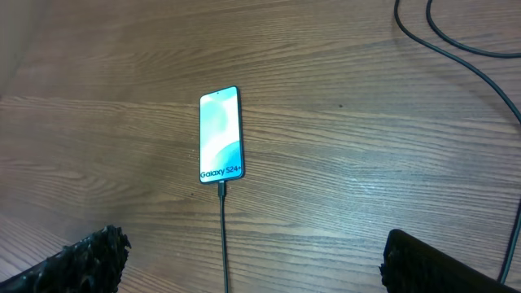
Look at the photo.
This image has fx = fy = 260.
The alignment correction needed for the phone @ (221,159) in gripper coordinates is 5.8 cm to the left and 11.9 cm down.
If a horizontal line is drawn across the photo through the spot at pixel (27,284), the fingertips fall above it.
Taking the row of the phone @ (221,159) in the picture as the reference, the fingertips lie below it.
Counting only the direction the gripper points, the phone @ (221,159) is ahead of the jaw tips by 29.1 cm.
